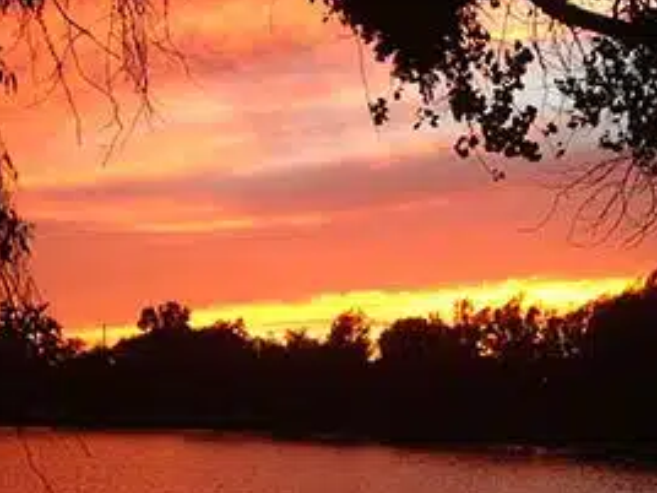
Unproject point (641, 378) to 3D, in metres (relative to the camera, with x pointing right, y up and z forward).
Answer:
(16.87, -7.22, 81.62)

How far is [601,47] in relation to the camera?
1013 centimetres

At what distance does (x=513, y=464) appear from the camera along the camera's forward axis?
241 feet

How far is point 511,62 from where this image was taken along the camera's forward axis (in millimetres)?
10152

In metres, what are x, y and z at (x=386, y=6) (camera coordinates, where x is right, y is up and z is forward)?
(0.36, 1.54, 9.50)

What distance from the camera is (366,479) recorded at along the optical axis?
64.0m

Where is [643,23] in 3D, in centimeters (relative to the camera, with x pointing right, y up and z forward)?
(192, 137, 927)

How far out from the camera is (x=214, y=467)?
73.3m

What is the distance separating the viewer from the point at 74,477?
66.3 meters

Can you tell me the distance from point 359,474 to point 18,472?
16.1 meters

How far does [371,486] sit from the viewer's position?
59.9 meters

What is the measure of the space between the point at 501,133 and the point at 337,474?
58005mm

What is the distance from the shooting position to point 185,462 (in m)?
77.3

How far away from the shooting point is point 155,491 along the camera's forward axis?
58180 millimetres
